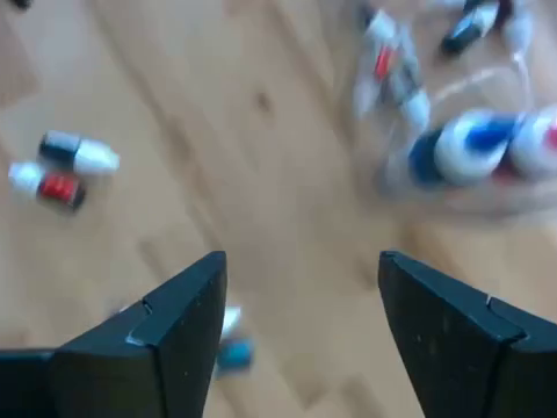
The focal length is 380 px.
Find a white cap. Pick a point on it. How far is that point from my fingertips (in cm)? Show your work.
Where the fingertips would meet: at (312, 273), depth ~ 10.9 cm
White cap: at (26, 172), depth ~ 24.6 cm
Ahead = object depth - fingertip depth = 24.6 - 10.9 = 13.7 cm
Right of the fingertips ~ -17.4 cm
Down from the fingertips ~ -4.2 cm
Distance = sqrt(ahead**2 + right**2 + down**2) = sqrt(13.7**2 + (-17.4)**2 + (-4.2)**2) = 22.5 cm
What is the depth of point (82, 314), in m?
0.25
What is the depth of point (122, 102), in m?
0.26
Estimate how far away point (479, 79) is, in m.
0.28
